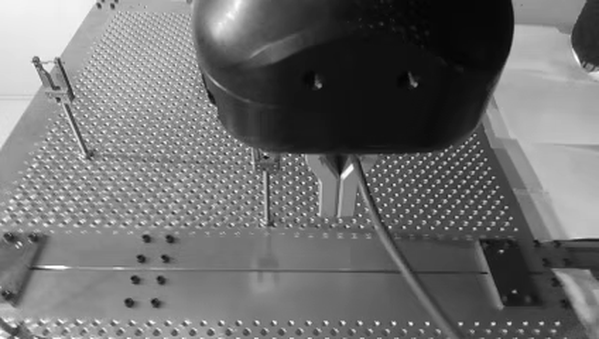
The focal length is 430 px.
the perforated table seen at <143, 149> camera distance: 68.0 cm
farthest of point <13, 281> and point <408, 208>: point <408, 208>
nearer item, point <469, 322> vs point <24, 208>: point <469, 322>
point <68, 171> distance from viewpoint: 64.1 cm
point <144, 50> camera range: 87.2 cm
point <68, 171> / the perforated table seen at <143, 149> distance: 11.0 cm
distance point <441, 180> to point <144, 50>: 62.9 cm
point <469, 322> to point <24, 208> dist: 59.8 cm
